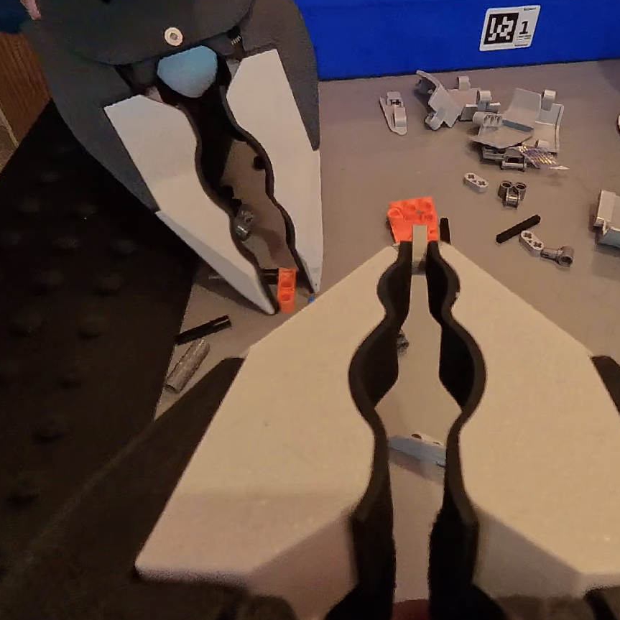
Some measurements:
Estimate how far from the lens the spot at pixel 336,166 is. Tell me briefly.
Depth: 0.338 m.

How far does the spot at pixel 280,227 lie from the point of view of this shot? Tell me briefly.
0.308 m.

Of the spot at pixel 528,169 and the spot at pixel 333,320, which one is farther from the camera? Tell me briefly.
The spot at pixel 528,169, it's more distant.

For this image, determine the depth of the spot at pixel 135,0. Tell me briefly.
Around 0.211 m.

